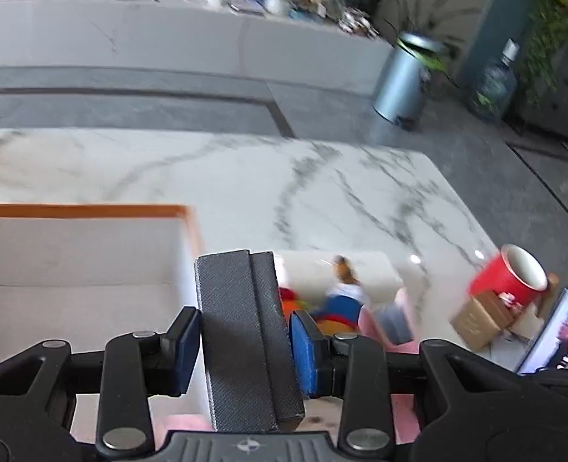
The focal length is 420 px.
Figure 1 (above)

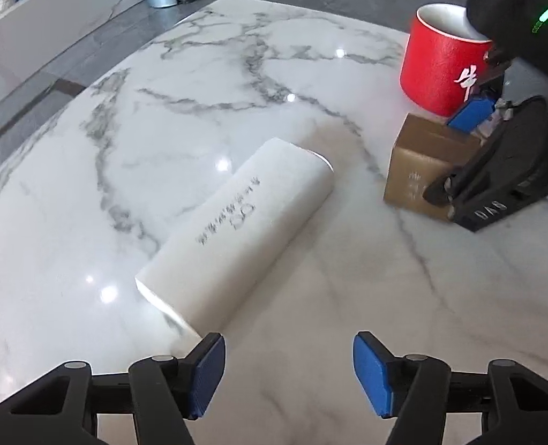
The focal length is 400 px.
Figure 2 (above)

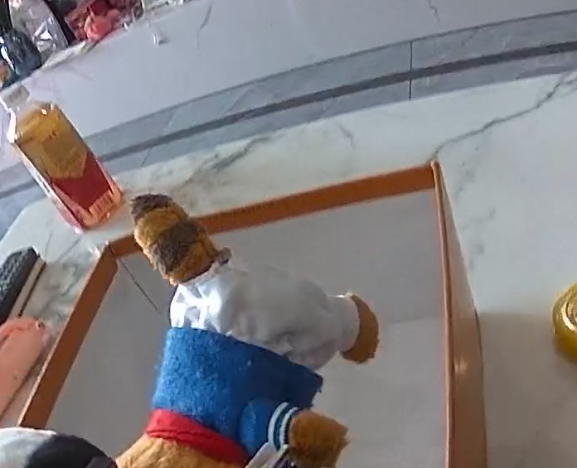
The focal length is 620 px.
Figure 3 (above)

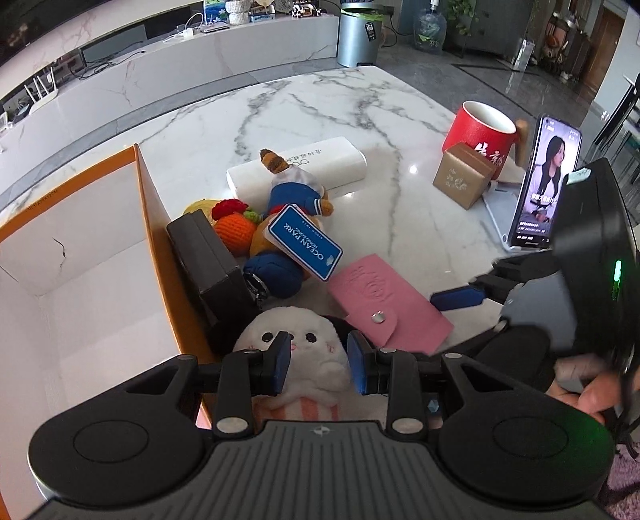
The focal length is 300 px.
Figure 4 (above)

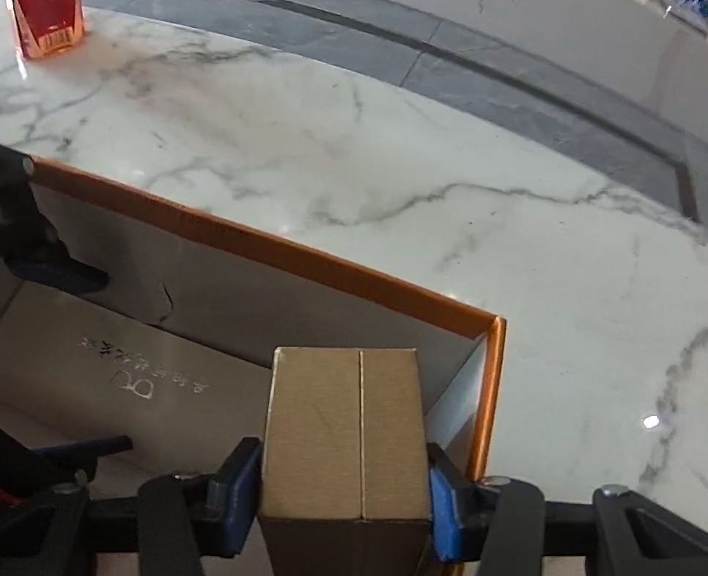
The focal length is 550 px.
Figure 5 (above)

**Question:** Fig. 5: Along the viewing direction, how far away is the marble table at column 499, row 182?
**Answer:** Approx. 40.6 cm

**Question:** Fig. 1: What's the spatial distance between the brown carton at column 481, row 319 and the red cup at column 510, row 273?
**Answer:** Approx. 7.3 cm

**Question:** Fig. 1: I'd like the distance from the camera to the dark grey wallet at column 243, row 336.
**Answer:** Approx. 13.7 cm

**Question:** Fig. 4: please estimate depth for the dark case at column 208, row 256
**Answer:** Approx. 20.1 cm

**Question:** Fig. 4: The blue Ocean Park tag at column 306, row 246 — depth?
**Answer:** Approx. 22.9 cm

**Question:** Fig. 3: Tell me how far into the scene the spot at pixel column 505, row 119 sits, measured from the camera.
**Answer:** Approx. 53.8 cm

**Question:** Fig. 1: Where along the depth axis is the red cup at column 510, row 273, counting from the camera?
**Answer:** Approx. 48.0 cm

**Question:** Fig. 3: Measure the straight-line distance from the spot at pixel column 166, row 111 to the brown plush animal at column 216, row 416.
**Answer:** Approx. 201.3 cm

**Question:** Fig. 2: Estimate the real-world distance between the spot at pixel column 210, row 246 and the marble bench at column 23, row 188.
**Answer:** Approx. 24.2 cm

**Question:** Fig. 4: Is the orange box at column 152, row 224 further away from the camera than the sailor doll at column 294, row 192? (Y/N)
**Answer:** N

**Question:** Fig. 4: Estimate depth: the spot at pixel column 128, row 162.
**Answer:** Approx. 21.3 cm

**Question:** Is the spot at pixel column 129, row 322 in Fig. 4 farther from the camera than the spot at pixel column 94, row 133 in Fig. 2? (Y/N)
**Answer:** N

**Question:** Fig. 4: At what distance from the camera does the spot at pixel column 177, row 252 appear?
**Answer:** Approx. 20.4 cm

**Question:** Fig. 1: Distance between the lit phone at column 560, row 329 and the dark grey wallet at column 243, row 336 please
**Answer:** Approx. 42.8 cm

